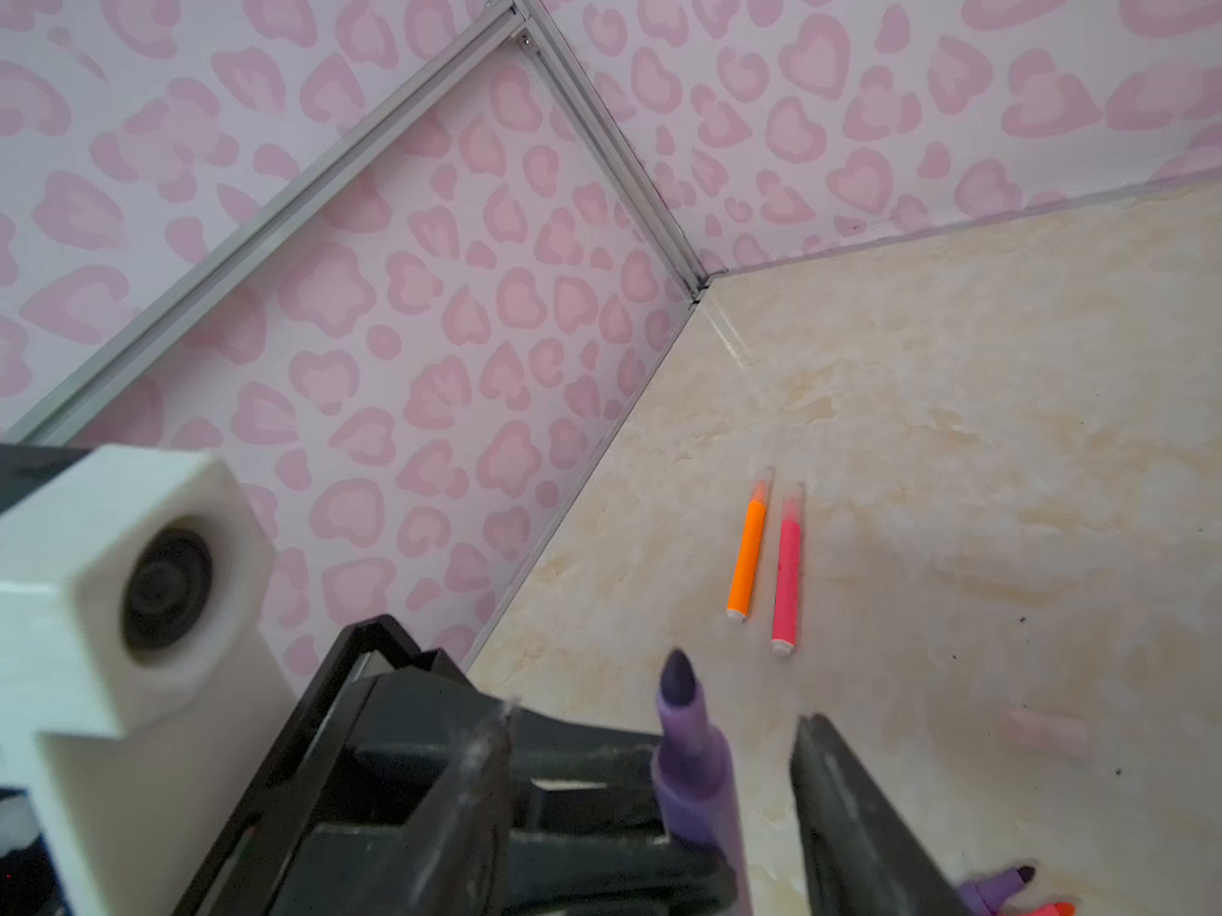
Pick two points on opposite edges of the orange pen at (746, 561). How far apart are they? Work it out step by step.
Physical size ≈ 13.6 cm
Edge pixels: (735, 621), (765, 467)
Size in pixels = sqrt((765 - 735)^2 + (621 - 467)^2) = 157 px
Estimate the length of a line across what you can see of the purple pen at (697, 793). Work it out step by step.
Physical size ≈ 1.4 cm
Edge pixels: (658, 800), (736, 787)
Size in pixels = sqrt((736 - 658)^2 + (800 - 787)^2) = 79 px
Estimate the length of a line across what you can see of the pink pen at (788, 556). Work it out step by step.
Physical size ≈ 13.7 cm
Edge pixels: (782, 656), (794, 485)
Size in pixels = sqrt((794 - 782)^2 + (656 - 485)^2) = 171 px
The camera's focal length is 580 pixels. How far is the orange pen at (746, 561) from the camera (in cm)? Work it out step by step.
Depth = focal length * physical size / size in pixels = 580 * 13.6 / 157 = 50.2 cm
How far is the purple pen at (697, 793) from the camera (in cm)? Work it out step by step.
Depth = focal length * physical size / size in pixels = 580 * 1.4 / 79 = 10.3 cm
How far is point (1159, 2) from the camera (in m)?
0.41
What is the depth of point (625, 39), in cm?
66.3
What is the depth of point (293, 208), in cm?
53.2
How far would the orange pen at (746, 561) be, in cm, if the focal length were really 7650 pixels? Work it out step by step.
Depth = focal length * physical size / size in pixels = 7650 * 13.6 / 157 = 662.7 cm
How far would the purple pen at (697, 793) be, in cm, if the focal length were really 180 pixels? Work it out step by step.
Depth = focal length * physical size / size in pixels = 180 * 1.4 / 79 = 3.2 cm
